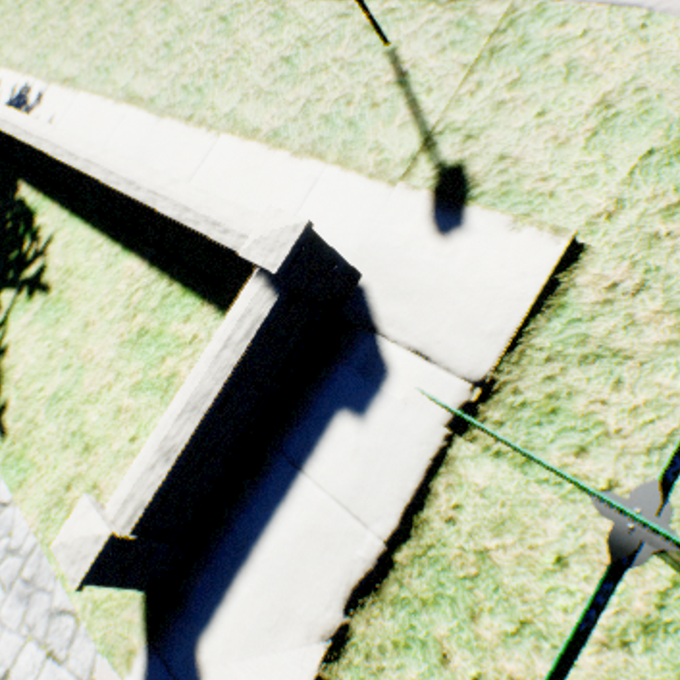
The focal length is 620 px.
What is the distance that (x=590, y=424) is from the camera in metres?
3.77

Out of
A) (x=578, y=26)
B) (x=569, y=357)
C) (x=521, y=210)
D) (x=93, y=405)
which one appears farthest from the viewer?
(x=93, y=405)

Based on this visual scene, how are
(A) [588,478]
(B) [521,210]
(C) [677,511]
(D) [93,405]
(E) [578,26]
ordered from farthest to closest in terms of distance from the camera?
(D) [93,405] → (E) [578,26] → (B) [521,210] → (A) [588,478] → (C) [677,511]

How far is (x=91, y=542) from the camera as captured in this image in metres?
4.16

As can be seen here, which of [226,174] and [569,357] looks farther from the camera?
[226,174]

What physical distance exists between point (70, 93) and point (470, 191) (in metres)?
7.60

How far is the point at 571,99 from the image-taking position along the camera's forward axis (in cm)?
458

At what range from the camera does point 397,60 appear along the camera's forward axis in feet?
18.6

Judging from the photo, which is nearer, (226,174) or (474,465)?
(474,465)

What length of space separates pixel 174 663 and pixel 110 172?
4571 mm

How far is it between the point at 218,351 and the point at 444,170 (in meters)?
2.29

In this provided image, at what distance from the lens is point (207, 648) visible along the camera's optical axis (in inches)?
177

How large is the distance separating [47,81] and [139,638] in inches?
365

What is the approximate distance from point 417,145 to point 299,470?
282cm

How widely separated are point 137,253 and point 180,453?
3.29 m

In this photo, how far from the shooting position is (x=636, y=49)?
14.6 ft

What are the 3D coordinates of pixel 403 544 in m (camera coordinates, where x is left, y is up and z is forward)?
(-0.37, -1.25, 4.06)

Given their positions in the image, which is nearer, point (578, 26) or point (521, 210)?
point (521, 210)

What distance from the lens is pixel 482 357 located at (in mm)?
4227

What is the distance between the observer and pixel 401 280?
4766 millimetres

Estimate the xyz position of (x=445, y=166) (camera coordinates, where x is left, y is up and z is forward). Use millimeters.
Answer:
(-831, 1410, 4936)

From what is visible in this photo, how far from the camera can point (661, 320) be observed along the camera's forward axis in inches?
148

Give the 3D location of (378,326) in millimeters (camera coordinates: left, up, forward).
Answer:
(-271, 124, 4723)
